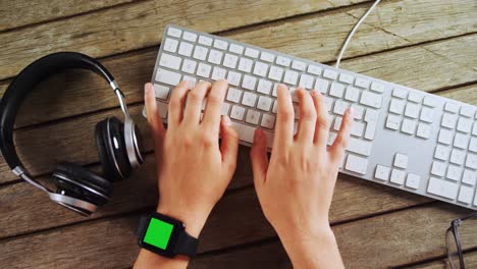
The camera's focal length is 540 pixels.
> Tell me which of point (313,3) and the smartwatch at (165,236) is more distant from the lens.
I'd go with point (313,3).
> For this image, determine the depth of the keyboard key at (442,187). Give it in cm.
It's about 64 cm away.
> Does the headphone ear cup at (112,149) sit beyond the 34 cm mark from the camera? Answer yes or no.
Yes.
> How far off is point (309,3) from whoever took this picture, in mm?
Maybe 708 mm.
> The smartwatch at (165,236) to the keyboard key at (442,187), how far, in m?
About 0.33 m apart.
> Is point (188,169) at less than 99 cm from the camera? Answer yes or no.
Yes.
